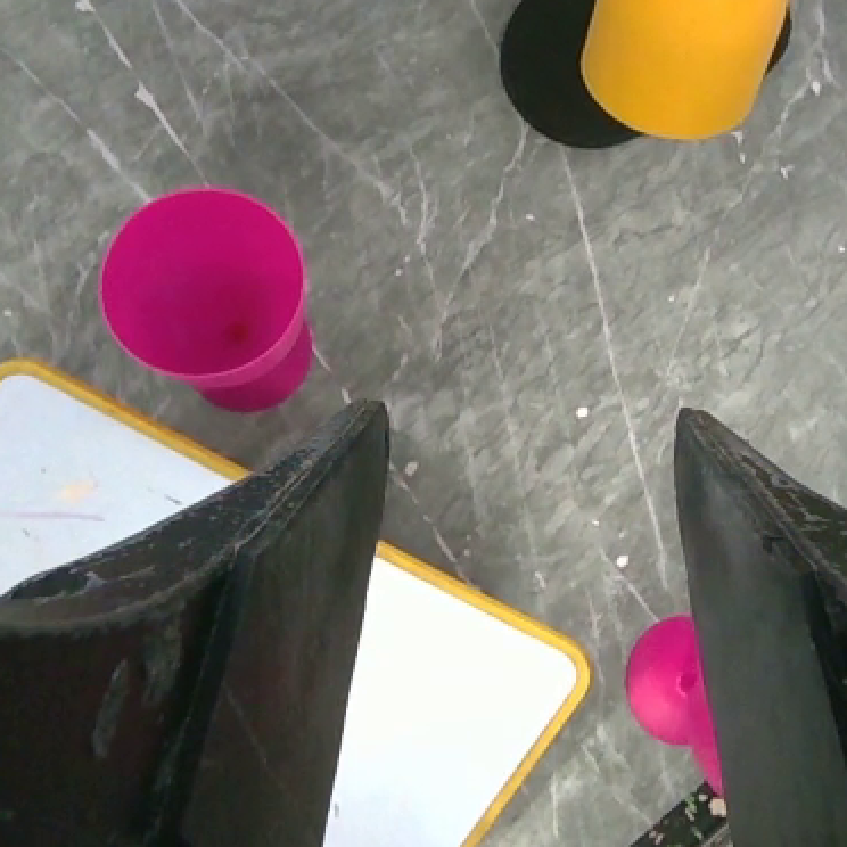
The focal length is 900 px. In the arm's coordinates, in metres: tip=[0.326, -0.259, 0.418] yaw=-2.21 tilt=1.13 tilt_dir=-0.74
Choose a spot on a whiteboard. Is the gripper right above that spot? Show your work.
Whiteboard: pixel (465, 688)
Where the gripper would land: (399, 502)
Offset right in the picture ≈ 0.027 m
Offset up in the picture ≈ -0.087 m
Picture right, in the arm's axes = (cos(yaw), sin(yaw)) = (cos(-2.21), sin(-2.21)) = (-0.597, -0.803)
Picture up, in the arm's axes = (-sin(yaw), cos(yaw)) = (0.803, -0.597)
Move = offset right * picture right + offset up * picture up = 0.027 * (-0.597, -0.803) + (-0.087) * (0.803, -0.597) = (-0.086, 0.030) m
Target = tip + move = (0.326, -0.259) + (-0.086, 0.030) = (0.240, -0.229) m
Distance to move = sqrt((-0.086)^2 + 0.030^2) = 0.091 m
Lined up (within 0.02 m)? 0.091 >= 0.02, so no
